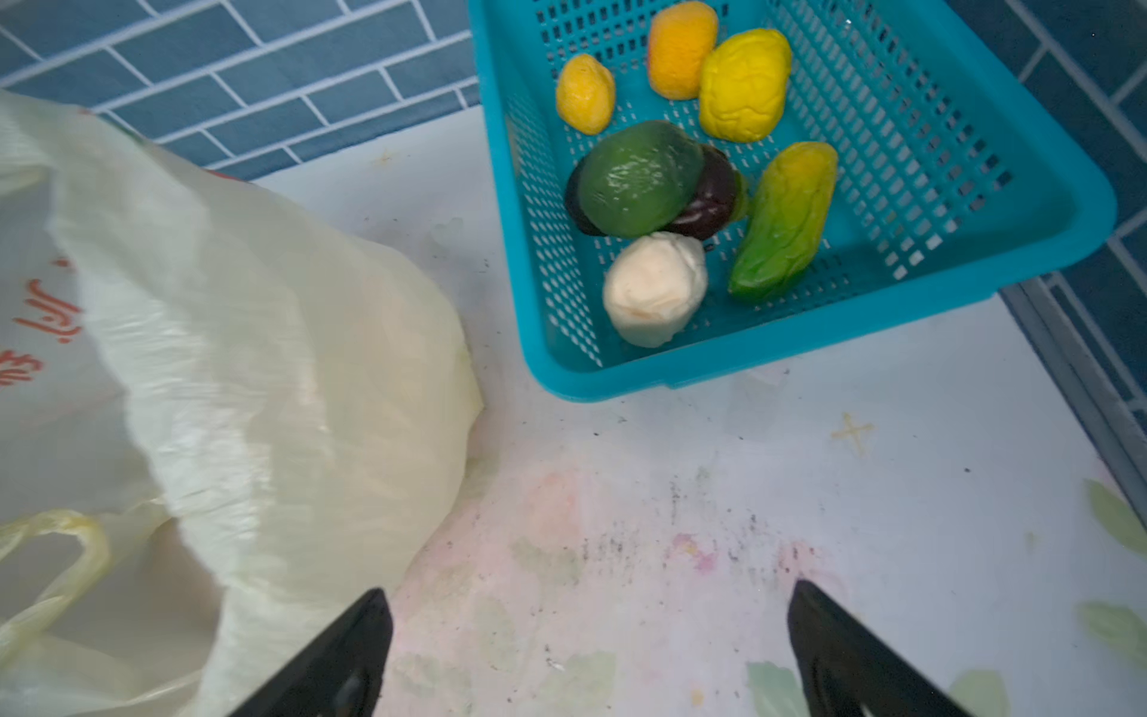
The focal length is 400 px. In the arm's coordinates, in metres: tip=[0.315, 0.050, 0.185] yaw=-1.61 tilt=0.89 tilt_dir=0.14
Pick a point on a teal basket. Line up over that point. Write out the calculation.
Teal basket: pixel (974, 200)
Spot straight below the gripper: (638, 575)
Gap right in the picture ≈ 0.196 m
Gap up in the picture ≈ 0.175 m
Picture right, in the arm's axes = (cos(yaw), sin(yaw)) = (cos(-1.61), sin(-1.61)) = (-0.039, -0.999)
Picture up, in the arm's axes = (-sin(yaw), cos(yaw)) = (0.999, -0.039)
Move = gap right * picture right + gap up * picture up = 0.196 * (-0.039, -0.999) + 0.175 * (0.999, -0.039) = (0.167, -0.203) m
Goal = tip + move = (0.315, 0.050) + (0.167, -0.203) = (0.482, -0.153) m
Distance to move = sqrt(0.167^2 + (-0.203)^2) = 0.263 m
Lined up to begin with (within 0.02 m)? 0.263 >= 0.02, so no
